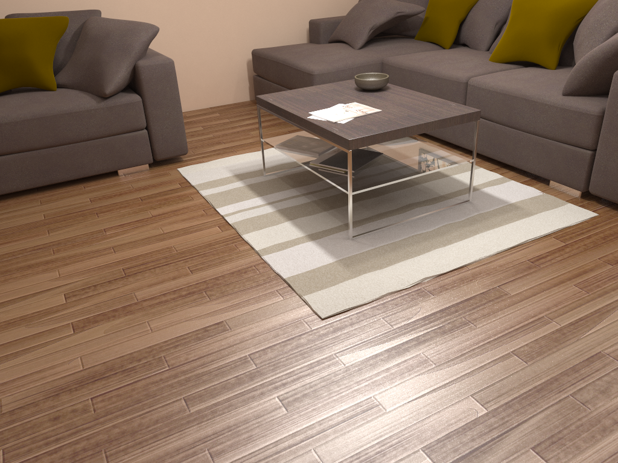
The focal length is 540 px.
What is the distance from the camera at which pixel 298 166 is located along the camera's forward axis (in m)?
3.81

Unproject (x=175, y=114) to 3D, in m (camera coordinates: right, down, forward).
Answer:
(-0.96, -0.84, 3.84)

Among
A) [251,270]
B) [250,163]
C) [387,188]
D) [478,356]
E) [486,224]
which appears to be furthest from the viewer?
[250,163]

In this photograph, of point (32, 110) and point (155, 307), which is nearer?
point (155, 307)

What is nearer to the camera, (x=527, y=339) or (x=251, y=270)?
(x=527, y=339)

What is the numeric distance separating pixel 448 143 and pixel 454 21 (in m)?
1.27

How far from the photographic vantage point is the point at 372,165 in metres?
3.06

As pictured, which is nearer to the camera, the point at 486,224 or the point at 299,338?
the point at 299,338

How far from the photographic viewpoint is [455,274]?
98.8 inches

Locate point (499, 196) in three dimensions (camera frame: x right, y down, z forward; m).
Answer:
(1.15, -0.21, 3.25)

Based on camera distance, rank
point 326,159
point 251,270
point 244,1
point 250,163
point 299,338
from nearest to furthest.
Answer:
1. point 299,338
2. point 251,270
3. point 326,159
4. point 250,163
5. point 244,1

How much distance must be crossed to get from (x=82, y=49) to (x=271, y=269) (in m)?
2.31

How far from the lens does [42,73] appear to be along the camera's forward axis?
370 cm

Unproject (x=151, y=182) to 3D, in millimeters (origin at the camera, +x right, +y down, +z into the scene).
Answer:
(-1090, -341, 3709)

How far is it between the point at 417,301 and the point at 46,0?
402cm

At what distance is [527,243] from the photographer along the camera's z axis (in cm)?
273

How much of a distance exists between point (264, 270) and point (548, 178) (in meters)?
1.90

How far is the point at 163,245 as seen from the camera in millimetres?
2898

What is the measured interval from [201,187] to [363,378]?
2.05m

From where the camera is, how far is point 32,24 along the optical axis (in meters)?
3.73

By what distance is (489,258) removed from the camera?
103 inches

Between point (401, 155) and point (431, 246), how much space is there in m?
0.69

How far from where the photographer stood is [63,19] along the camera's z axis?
3.78 m
